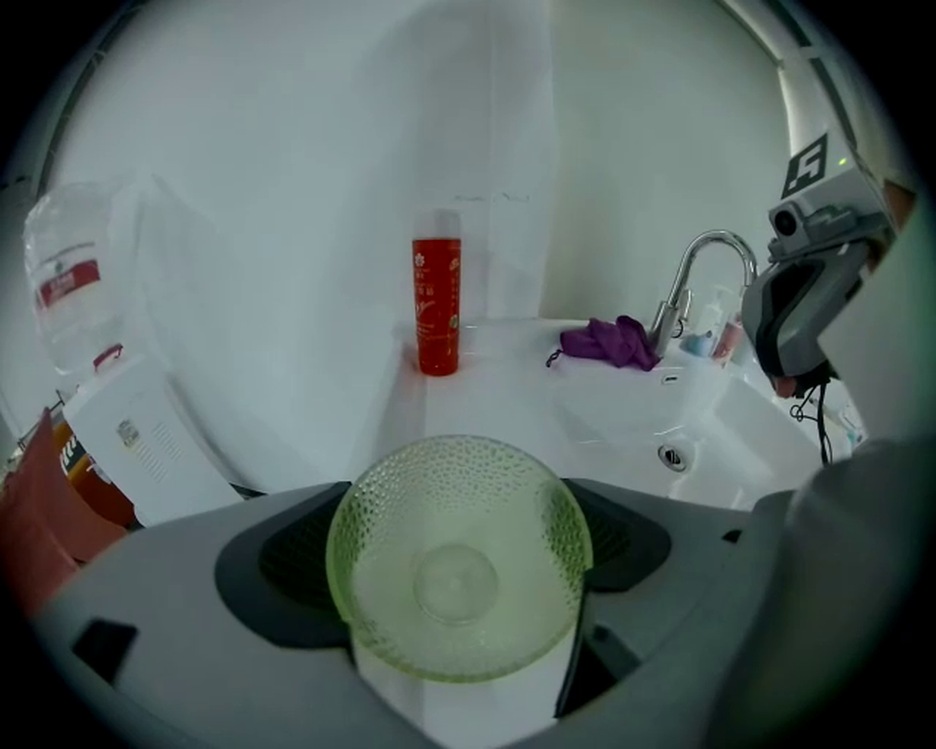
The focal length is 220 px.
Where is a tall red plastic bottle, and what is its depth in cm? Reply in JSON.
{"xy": [435, 310], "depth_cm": 26.2}
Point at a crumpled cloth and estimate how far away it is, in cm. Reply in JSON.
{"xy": [610, 341], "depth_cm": 33.3}
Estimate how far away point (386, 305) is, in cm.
35.8
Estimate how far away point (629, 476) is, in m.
0.29
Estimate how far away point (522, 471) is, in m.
0.10
